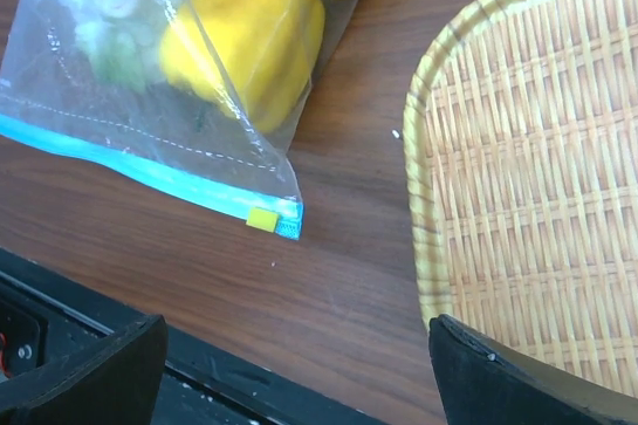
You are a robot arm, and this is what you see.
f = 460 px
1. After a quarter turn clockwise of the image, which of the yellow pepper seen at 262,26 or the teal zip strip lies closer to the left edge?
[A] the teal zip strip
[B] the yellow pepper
A
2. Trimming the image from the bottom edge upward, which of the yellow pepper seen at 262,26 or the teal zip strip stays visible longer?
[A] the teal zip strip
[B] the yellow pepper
B
